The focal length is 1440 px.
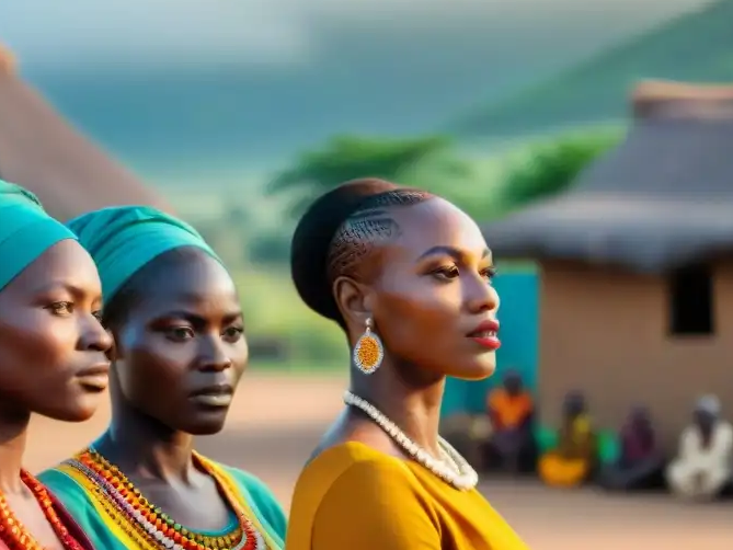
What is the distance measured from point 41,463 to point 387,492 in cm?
1370

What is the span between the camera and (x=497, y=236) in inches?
639

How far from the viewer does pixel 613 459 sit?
1585 cm

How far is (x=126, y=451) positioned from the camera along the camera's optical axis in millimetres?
2912

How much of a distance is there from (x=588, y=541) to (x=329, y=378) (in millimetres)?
33959

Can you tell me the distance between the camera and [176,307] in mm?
2832

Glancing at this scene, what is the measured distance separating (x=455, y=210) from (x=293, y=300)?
2664 inches

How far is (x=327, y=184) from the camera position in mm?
54750

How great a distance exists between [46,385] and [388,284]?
2.31ft

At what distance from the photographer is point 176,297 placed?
2836mm

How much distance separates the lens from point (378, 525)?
7.93ft

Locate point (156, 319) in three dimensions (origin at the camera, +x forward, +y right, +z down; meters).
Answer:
(2.83, -0.41, 0.09)

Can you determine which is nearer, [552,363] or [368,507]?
[368,507]

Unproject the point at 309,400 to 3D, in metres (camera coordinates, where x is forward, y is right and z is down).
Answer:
(32.15, -1.28, 2.81)

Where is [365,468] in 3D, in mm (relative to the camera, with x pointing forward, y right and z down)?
(2484, -2, 335)

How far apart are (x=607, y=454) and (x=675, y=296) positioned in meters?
3.16

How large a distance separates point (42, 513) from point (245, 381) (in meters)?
39.9

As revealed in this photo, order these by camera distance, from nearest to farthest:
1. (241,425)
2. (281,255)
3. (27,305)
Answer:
1. (27,305)
2. (241,425)
3. (281,255)

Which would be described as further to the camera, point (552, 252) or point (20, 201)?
point (552, 252)

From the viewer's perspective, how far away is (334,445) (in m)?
2.59

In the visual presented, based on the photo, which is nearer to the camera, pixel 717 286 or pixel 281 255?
pixel 717 286

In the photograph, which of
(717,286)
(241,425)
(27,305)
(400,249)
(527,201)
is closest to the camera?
(27,305)

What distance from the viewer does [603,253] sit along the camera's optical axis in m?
15.7
